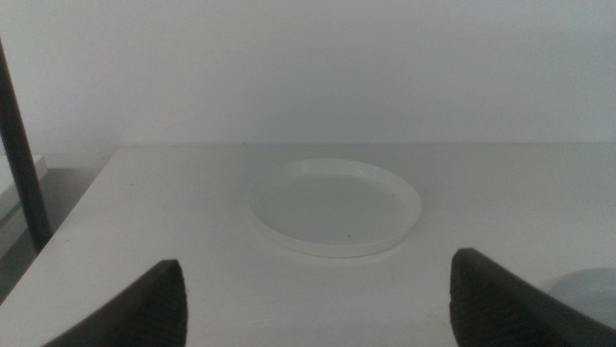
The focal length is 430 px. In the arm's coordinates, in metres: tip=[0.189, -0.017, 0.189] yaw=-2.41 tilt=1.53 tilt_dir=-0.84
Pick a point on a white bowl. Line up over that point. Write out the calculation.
White bowl: pixel (335, 206)
Spot straight below the gripper: below the picture
Error right in the picture ≈ 0.035 m
Error up in the picture ≈ 0.330 m
Picture right, in the arm's axes = (cos(yaw), sin(yaw)) = (cos(-2.41), sin(-2.41)) = (-0.744, -0.668)
Picture up, in the arm's axes = (-sin(yaw), cos(yaw)) = (0.668, -0.744)
Move = error right · picture right + error up · picture up = 0.035 · (-0.744, -0.668) + 0.330 · (0.668, -0.744) = (0.194, -0.269) m
Goal = tip + move = (0.189, -0.017) + (0.194, -0.269) = (0.383, -0.286) m
Length of the move = √(0.194² + (-0.269)²) = 0.332 m
Lined up before the move (within 0.02 m)? 0.332 ≥ 0.02, so no
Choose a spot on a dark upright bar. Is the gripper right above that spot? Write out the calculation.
Dark upright bar: pixel (20, 165)
Spot straight below the gripper: below the picture
Error right in the picture ≈ -0.261 m
Error up in the picture ≈ 0.276 m
Picture right, in the arm's axes = (cos(yaw), sin(yaw)) = (cos(-2.41), sin(-2.41)) = (-0.744, -0.668)
Picture up, in the arm's axes = (-sin(yaw), cos(yaw)) = (0.668, -0.744)
Move = error right · picture right + error up · picture up = -0.261 · (-0.744, -0.668) + 0.276 · (0.668, -0.744) = (0.379, -0.031) m
Goal = tip + move = (0.189, -0.017) + (0.379, -0.031) = (0.568, -0.048) m
Length of the move = √(0.379² + (-0.031)²) = 0.380 m
Lined up (within 0.02 m)? 0.380 ≥ 0.02, so no
